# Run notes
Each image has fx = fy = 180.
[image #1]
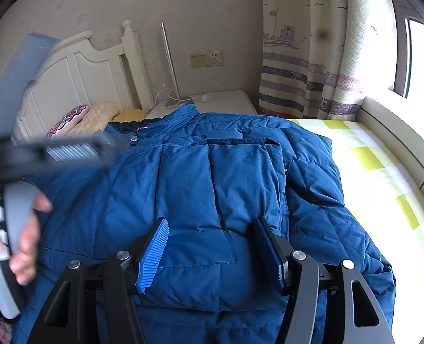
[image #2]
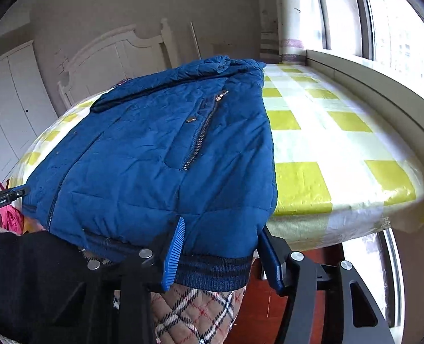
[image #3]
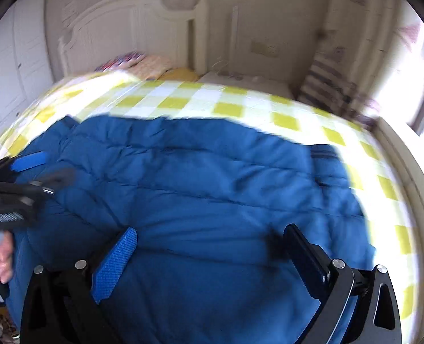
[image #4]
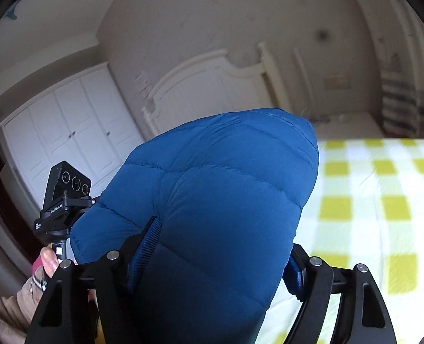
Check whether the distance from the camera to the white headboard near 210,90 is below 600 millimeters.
Nope.
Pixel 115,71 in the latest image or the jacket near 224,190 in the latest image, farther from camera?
Out of pixel 115,71 in the latest image and the jacket near 224,190 in the latest image, the one further from the camera is pixel 115,71 in the latest image.
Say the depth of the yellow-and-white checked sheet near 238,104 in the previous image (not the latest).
The camera is separated from the yellow-and-white checked sheet near 238,104 in the previous image (not the latest) by 341 millimeters.
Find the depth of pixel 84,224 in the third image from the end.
The distance between the lens and pixel 84,224 in the third image from the end is 124 millimeters.
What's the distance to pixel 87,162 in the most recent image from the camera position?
Seen from the camera, pixel 87,162 in the most recent image lies at a depth of 1564 millimeters.
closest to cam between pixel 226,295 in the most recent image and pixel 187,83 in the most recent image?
When pixel 226,295 in the most recent image and pixel 187,83 in the most recent image are compared by distance to the camera, the closer is pixel 226,295 in the most recent image.
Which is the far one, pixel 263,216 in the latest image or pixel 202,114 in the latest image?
Between pixel 263,216 in the latest image and pixel 202,114 in the latest image, the more distant from the lens is pixel 202,114 in the latest image.
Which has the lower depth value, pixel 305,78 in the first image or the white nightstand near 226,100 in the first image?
Measured from the camera, the closer of pixel 305,78 in the first image and the white nightstand near 226,100 in the first image is pixel 305,78 in the first image.
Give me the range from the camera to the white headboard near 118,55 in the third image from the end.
By my estimate, the white headboard near 118,55 in the third image from the end is 1053 millimeters from the camera.
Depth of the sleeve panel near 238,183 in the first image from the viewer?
The z-distance from the camera to the sleeve panel near 238,183 in the first image is 116 millimeters.
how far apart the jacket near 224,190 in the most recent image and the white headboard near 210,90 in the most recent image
A string stretched from the jacket near 224,190 in the most recent image to the white headboard near 210,90 in the most recent image would measure 1280 millimeters.
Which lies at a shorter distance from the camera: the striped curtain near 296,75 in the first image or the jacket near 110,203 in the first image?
Weighing the striped curtain near 296,75 in the first image against the jacket near 110,203 in the first image for camera distance, the nearer is the jacket.
